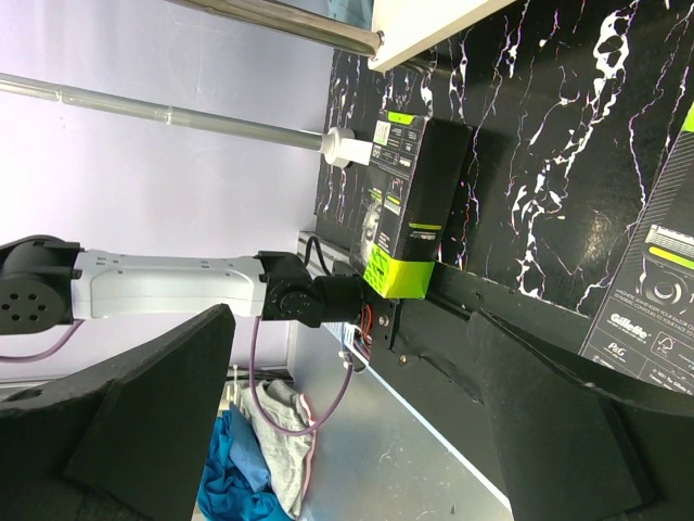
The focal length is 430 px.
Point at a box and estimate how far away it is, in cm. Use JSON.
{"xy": [418, 152], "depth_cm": 38.9}
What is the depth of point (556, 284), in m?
0.313
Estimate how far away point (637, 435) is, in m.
0.062
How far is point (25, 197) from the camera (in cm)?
66.3
